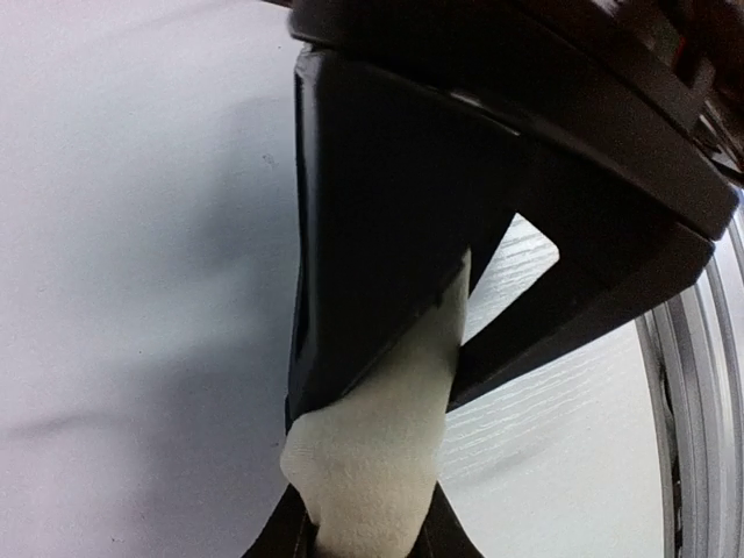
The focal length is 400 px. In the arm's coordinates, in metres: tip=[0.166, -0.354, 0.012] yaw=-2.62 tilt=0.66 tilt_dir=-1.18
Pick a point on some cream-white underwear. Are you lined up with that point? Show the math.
Cream-white underwear: pixel (373, 476)
Spot straight below the gripper: (359, 476)
Error right in the image ≈ -0.001 m
Error up in the image ≈ 0.011 m
Image right, in the arm's axes = (cos(yaw), sin(yaw)) = (cos(-2.62), sin(-2.62)) = (-0.867, -0.498)
Image up, in the arm's axes = (-sin(yaw), cos(yaw)) = (0.498, -0.867)
Move = error right × image right + error up × image up = -0.001 × (-0.867, -0.498) + 0.011 × (0.498, -0.867) = (0.006, -0.009) m
New position = tip + move = (0.166, -0.354) + (0.006, -0.009) = (0.172, -0.363) m
Length of the move = √(0.006² + (-0.009)²) = 0.011 m
Lined up (within 0.02 m)? 0.011 < 0.02, so yes
